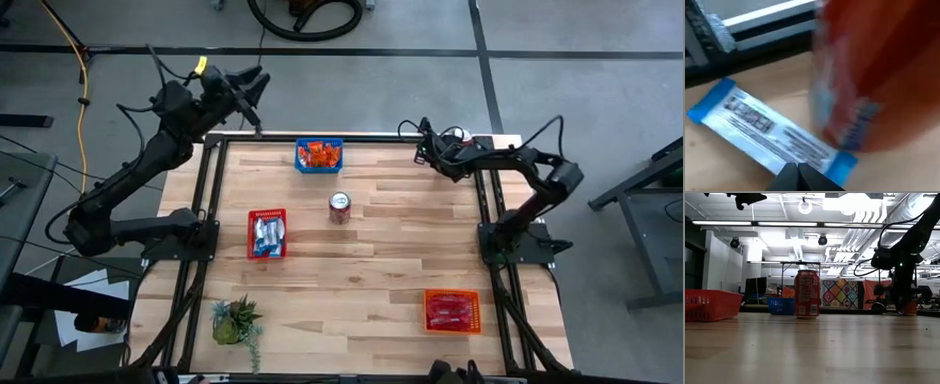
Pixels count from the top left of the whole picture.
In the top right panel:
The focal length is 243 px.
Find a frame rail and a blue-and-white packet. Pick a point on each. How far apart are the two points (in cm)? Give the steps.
Frame rail: pixel (701, 30), depth ≈ 12.5 cm
Blue-and-white packet: pixel (771, 137), depth ≈ 12.9 cm
Offset in the image plane ≈ 6.6 cm
Depth offset = 12.9 − 12.5 = 0.4 cm
Straight-line distance = √(offset in the image plane² + depth offset²) = √(6.6² + 0.4²) = 6.6 cm
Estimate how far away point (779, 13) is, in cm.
14.4
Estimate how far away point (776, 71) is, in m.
0.15
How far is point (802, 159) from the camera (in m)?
0.12
